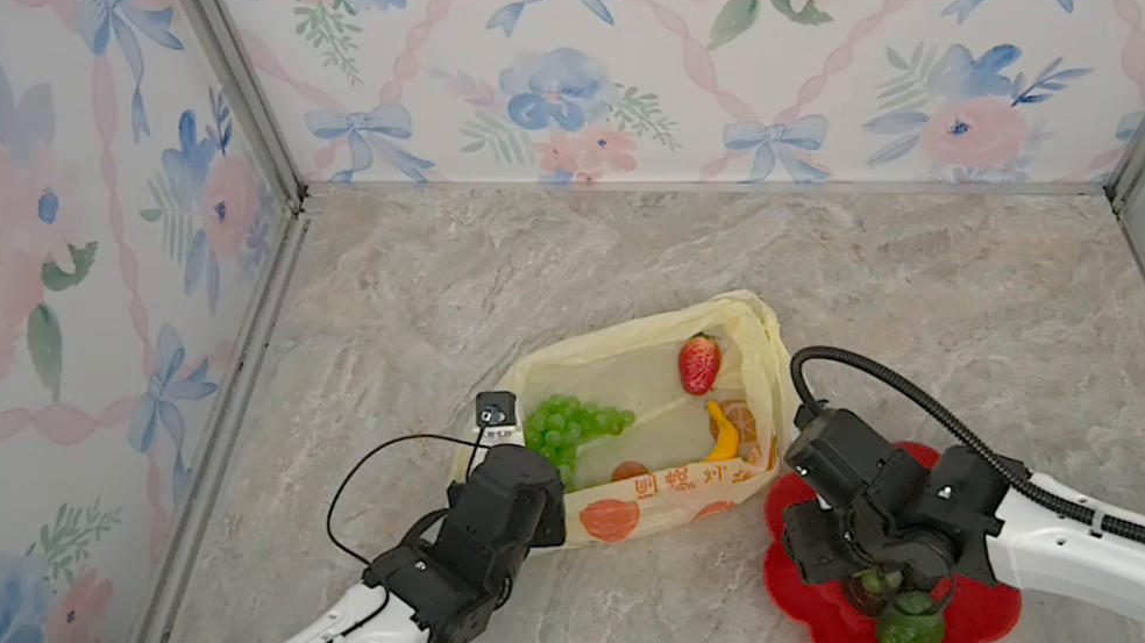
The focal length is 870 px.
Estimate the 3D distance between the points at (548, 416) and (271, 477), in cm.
31.6
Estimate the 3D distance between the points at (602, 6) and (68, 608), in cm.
83.1
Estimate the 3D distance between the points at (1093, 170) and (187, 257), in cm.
121.5
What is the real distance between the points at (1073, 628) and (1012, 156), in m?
0.648
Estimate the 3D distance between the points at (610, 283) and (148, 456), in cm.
55.2
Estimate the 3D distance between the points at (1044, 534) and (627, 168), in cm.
82.2
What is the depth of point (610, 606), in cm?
86.9
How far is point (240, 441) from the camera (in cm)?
100.1
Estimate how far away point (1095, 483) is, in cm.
95.1
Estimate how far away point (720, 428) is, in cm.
97.5
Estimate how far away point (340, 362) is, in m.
1.049
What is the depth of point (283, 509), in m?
0.932
